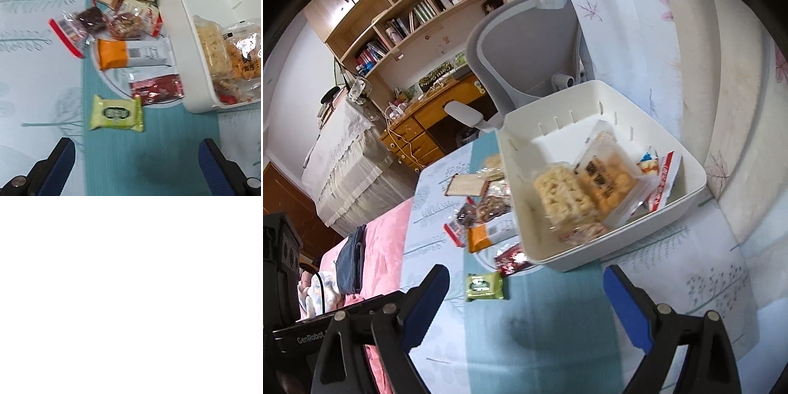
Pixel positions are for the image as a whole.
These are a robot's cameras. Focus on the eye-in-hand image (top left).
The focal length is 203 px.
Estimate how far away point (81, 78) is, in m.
0.283
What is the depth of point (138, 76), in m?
0.311
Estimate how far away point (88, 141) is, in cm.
26.1
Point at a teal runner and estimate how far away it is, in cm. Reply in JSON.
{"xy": [148, 181], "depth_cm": 26.8}
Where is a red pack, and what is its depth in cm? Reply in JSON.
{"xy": [157, 89], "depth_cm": 29.9}
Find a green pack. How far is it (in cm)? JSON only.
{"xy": [116, 113], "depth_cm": 26.9}
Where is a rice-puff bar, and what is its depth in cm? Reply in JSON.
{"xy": [212, 49], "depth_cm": 29.4}
